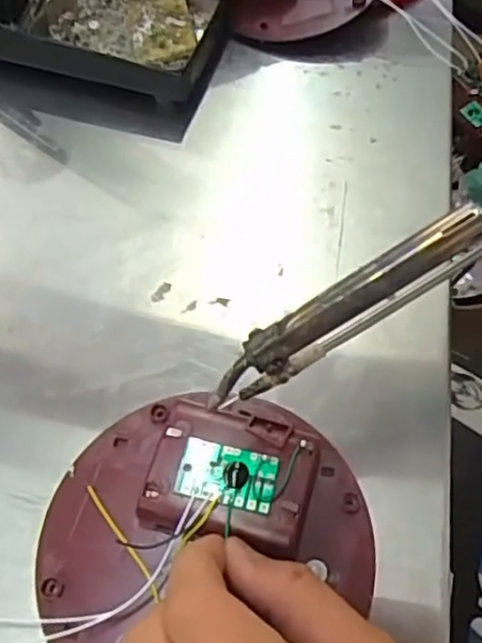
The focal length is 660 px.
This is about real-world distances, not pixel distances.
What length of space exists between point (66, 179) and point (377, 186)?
0.254 metres

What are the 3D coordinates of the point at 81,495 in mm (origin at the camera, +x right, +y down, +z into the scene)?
(-61, 66, 257)

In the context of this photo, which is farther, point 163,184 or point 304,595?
point 163,184

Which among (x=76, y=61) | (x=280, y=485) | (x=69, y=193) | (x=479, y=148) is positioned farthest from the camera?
(x=479, y=148)

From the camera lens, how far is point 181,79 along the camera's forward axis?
351 millimetres

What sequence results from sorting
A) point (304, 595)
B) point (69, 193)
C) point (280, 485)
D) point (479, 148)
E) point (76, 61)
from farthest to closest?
1. point (479, 148)
2. point (69, 193)
3. point (76, 61)
4. point (280, 485)
5. point (304, 595)

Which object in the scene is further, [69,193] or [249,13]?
[69,193]

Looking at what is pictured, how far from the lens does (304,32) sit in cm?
38.4

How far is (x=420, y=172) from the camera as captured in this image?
34.6cm

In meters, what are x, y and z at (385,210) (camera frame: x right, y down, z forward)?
(0.073, -0.056, 0.331)

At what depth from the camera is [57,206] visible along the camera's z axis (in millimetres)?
493

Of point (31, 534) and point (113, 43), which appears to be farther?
point (113, 43)

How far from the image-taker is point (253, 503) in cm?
23.9

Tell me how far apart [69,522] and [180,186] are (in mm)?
304

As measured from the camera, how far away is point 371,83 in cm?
37.8

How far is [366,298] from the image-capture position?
20.2 cm

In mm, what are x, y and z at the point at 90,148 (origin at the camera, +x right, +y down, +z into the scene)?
(-112, -130, 501)

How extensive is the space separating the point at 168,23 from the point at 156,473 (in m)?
0.256

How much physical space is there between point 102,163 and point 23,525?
1.038 feet

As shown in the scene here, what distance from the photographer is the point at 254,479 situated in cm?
24.3

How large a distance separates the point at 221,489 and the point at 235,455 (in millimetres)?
13

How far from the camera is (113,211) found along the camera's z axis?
0.506 m

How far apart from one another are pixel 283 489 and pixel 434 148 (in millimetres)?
212
